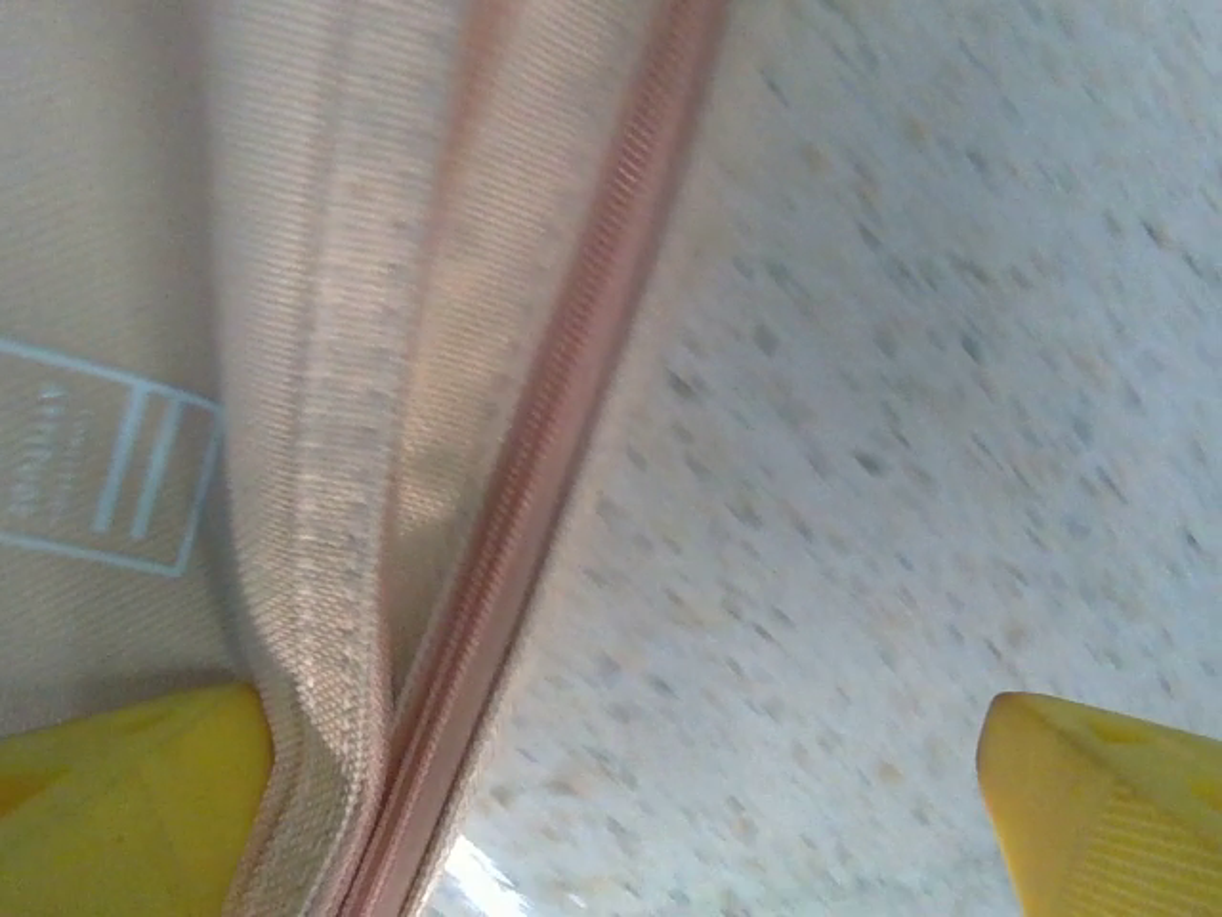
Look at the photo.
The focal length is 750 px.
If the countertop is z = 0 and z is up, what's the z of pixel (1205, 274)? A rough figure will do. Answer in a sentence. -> It's 0.00 m up.
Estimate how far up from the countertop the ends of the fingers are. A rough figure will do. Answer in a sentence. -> I'd estimate 0.03 m.
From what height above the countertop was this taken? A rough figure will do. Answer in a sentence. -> It's 0.11 m up.
